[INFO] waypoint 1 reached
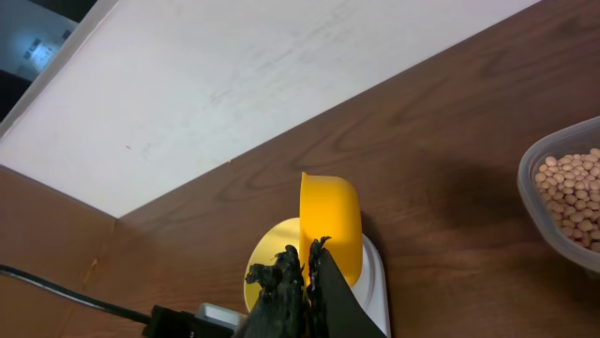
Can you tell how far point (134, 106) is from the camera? 61.2 centimeters.
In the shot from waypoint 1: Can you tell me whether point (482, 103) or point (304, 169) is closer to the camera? Point (482, 103).
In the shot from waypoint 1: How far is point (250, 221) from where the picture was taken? 54.7 centimeters.
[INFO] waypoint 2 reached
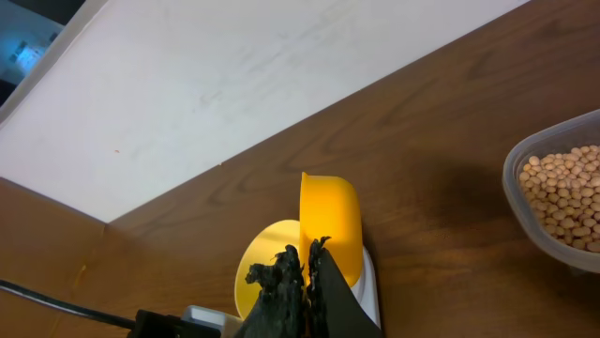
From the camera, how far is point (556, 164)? 24.8 centimeters.
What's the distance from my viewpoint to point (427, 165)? 38.5 centimeters.
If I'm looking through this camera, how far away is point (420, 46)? 48.8 centimeters.
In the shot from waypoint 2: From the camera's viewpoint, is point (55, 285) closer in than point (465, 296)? No.
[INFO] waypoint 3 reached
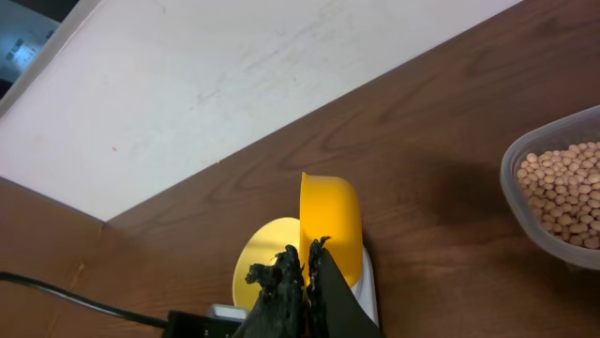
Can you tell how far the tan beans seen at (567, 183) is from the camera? 23.4 centimeters.
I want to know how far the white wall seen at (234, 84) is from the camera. 55.2 centimeters.
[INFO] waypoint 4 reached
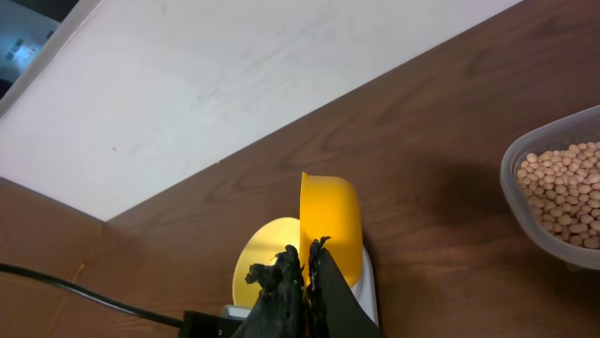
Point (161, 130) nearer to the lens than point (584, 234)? No.
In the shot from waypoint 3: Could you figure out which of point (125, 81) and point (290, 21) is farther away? Point (125, 81).
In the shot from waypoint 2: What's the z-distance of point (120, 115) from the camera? 61.3 centimeters.
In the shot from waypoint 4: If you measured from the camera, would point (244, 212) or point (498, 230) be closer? Point (498, 230).
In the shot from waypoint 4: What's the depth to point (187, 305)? 50.6 centimeters.
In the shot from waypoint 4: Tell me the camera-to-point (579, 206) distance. 22.4 centimeters.
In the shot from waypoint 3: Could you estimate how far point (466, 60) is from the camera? 43.7 centimeters.
